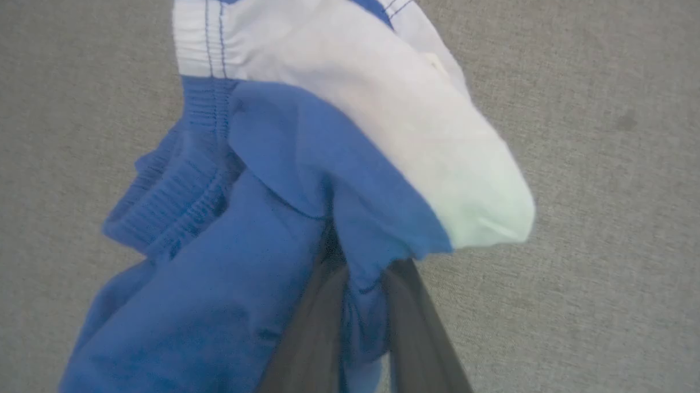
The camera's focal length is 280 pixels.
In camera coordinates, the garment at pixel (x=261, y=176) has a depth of 9 centimetres.
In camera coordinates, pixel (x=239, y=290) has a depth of 8 centimetres.
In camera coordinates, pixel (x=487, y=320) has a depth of 14 centimetres.
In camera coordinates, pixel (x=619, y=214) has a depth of 13 centimetres.
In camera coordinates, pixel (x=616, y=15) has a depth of 14 centimetres.
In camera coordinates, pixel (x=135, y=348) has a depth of 8 centimetres.
